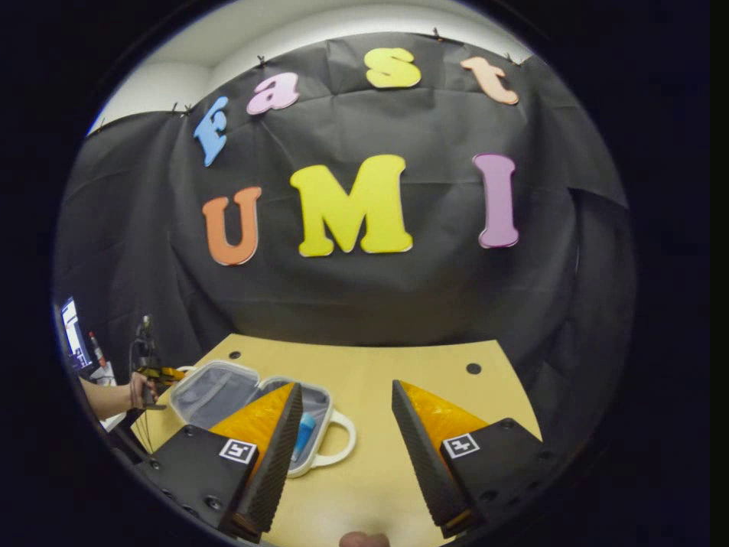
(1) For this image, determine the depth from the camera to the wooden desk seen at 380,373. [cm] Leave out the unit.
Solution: 74.1
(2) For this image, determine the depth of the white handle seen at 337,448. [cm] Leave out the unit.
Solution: 45.1
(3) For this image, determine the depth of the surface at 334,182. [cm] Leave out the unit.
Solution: 76.9
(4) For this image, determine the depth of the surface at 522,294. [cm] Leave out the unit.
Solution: 75.5
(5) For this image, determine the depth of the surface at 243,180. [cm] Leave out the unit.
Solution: 83.2
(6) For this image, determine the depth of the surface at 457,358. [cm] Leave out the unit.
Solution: 77.4
